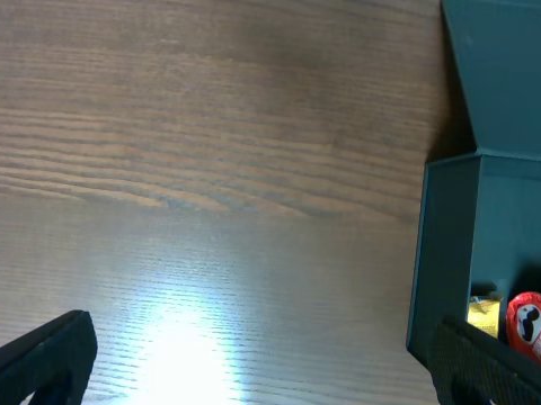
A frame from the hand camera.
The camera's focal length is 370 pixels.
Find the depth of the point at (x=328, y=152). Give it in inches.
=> Roughly 13.8 in.
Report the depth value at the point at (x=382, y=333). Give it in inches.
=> Close to 13.9 in.
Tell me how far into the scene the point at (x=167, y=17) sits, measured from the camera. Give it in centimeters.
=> It's 34.0 cm away.
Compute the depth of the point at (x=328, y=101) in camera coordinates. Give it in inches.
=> It's 13.8 in away.
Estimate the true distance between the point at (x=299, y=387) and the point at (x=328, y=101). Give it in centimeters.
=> That's roughly 27.4 cm.
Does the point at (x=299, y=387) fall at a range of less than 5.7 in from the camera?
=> Nope
